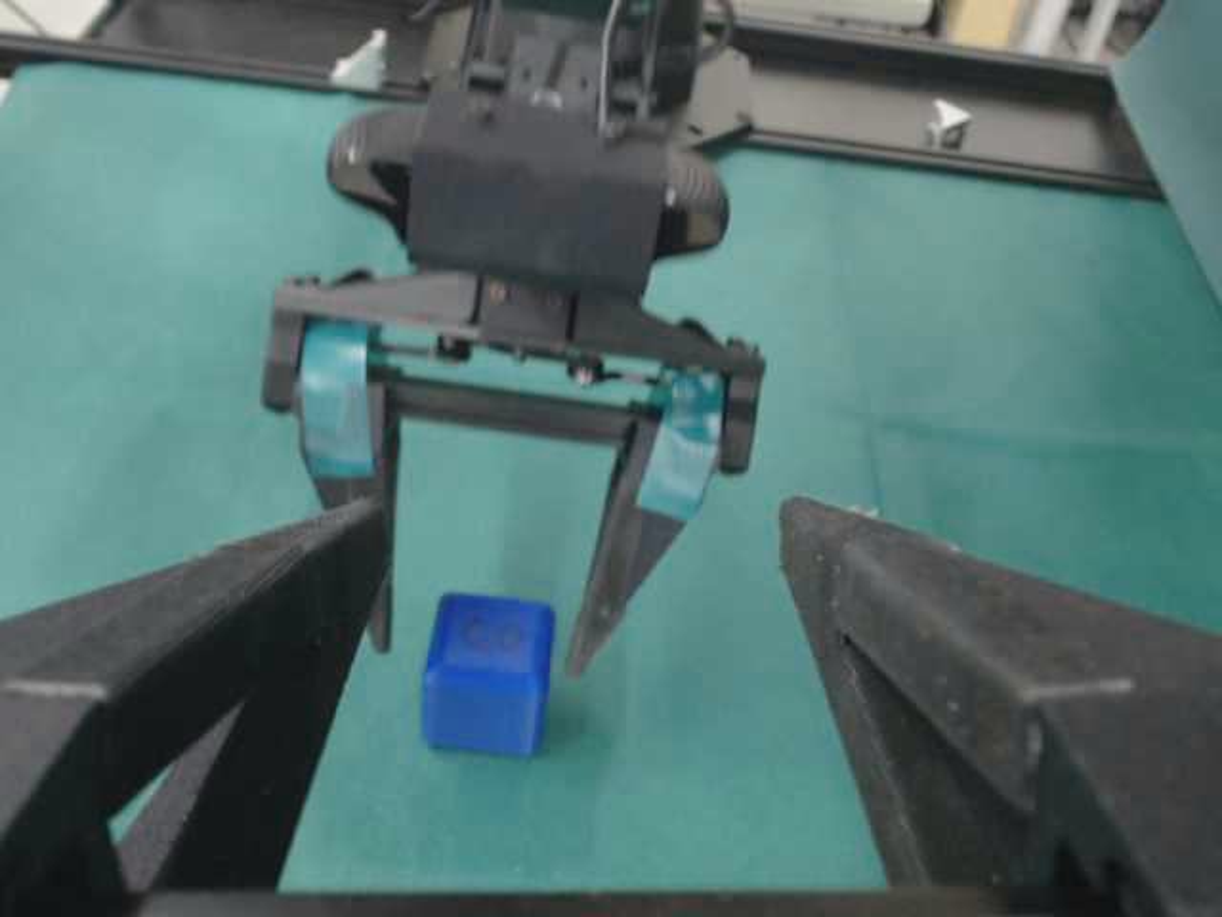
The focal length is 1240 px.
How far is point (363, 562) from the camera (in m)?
0.147
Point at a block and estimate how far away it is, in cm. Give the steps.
Location: (489, 675)
Edge pixels: (480, 752), (493, 596)
Apparent span = sqrt((493 - 480)^2 + (752 - 596)^2) = 157 px
Real span: about 5.4 cm
Depth = focal length * real span / apparent span = 1240 * 5.4 / 157 = 42.6 cm
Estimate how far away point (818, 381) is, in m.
0.596
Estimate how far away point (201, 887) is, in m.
0.114
